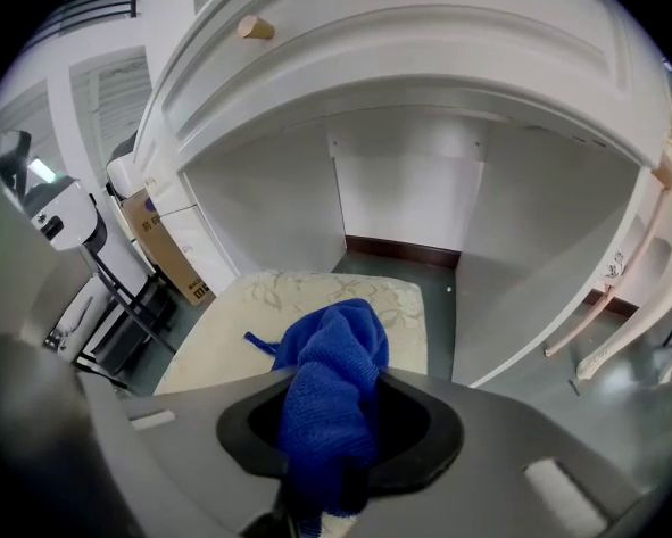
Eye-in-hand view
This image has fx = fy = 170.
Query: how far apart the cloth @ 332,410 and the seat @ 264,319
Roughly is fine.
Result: 12 cm
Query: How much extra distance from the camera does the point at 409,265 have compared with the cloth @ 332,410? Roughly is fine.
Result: 74 cm
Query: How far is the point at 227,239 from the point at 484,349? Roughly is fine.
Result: 63 cm
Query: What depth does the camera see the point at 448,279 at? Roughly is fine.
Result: 69 cm
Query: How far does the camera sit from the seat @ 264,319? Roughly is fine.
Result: 15 cm
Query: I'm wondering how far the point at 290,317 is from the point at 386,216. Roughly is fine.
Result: 72 cm
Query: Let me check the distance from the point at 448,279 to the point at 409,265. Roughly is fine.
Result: 19 cm
